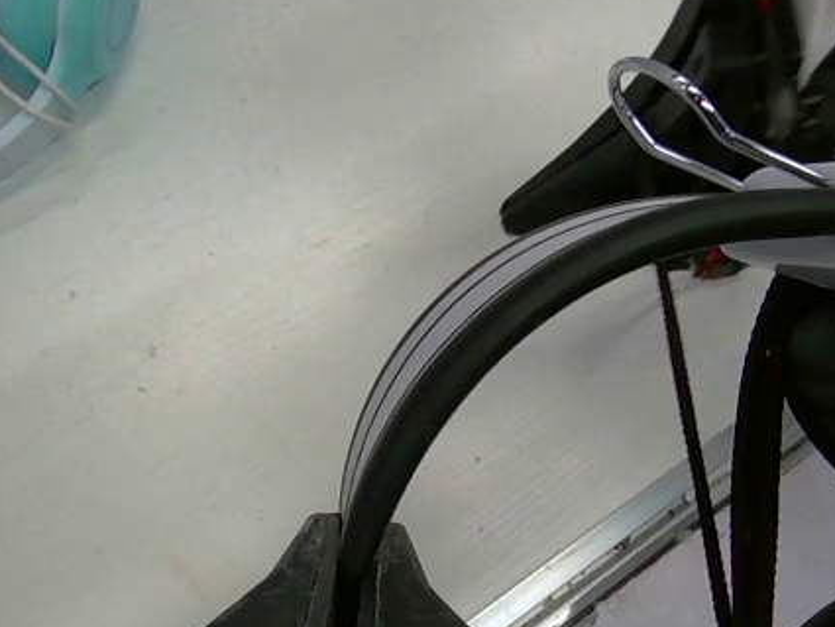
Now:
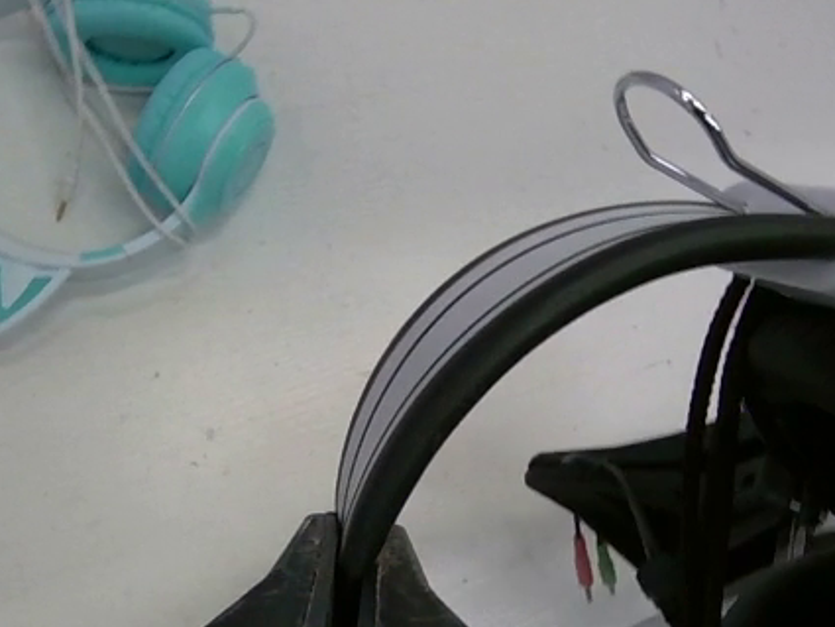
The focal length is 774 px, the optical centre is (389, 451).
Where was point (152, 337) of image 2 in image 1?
[55, 249]
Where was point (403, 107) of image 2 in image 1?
out of view
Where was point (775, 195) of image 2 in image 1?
moved
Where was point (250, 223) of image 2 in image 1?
[141, 87]
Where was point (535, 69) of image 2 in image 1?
out of view
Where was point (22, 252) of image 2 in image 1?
out of view
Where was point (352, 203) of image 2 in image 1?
[259, 40]
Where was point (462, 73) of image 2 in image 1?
out of view
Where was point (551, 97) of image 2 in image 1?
out of view
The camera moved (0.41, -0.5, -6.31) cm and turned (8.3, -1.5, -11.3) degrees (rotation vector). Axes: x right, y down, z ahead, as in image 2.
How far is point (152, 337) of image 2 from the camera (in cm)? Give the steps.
Match in image 1: (55, 249)
Lens distortion: small
Without the rotation = (55, 249) rotated by (-8.3, 1.5, 11.3) degrees = (122, 310)
Shift in x = 122 − 152 = -30 px
Pixels from centre = 122 − 389 = -267 px
Depth = (focal length × move right − pixels from centre × move ahead) ÷ shift = (774 × 0.41 − (-267) × (-6.31)) ÷ (-30) = (317.34 − 1684.77) ÷ (-30) = -1367.43 ÷ (-30) = 45.6 cm
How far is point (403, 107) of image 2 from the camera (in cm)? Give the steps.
Match in image 1: out of view, so can't triangulate
Depth ≈ 51.4 cm
